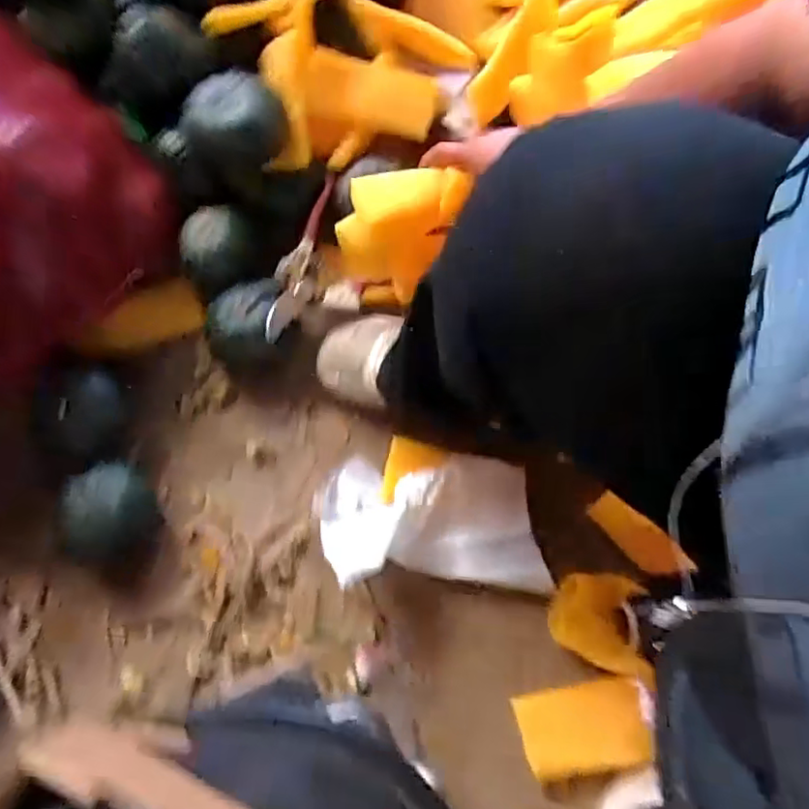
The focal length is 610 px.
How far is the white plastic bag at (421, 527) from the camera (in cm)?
59.2
